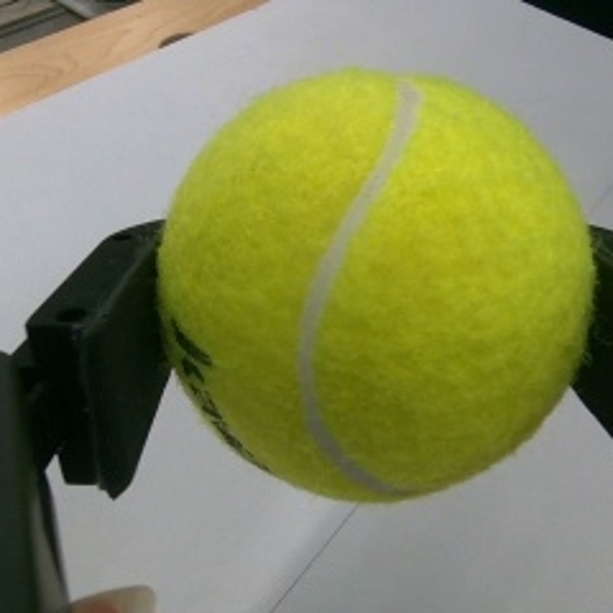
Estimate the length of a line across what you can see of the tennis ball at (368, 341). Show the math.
Real span ≈ 5.3 cm
Endpoints: (351, 499), (397, 78)
Span in pixels = √((397 − 351)² + (499 − 78)²) = 424 px
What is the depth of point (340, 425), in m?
0.062
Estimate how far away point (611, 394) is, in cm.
9.0
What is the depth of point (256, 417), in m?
0.065
